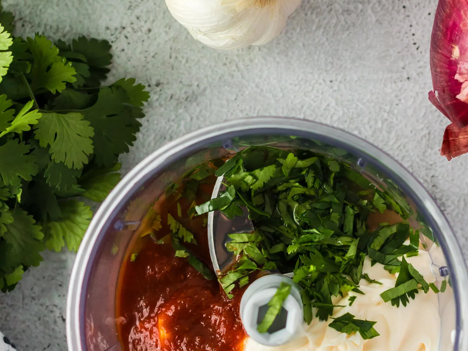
Q: Could you estimate how far the cilantro leaf near x=115, y=120 is from the camera?
A) 80cm
B) 54cm
C) 37cm
A: C
